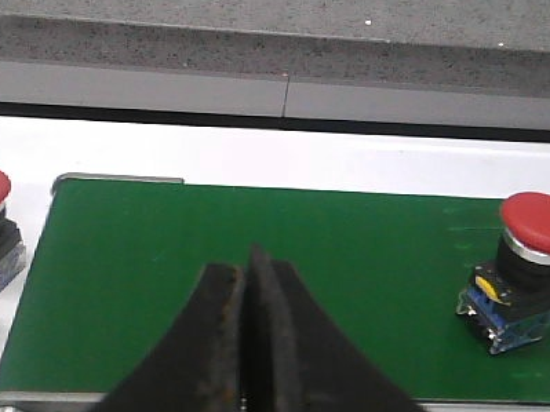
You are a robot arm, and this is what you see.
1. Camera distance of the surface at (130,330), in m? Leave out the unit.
0.329
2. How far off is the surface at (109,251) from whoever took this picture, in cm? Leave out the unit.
36.7
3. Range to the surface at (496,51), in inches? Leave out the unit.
22.0
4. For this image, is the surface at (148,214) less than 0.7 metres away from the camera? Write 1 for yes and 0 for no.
1
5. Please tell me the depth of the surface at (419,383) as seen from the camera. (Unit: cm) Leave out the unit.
32.8
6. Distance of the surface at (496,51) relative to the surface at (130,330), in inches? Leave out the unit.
15.3
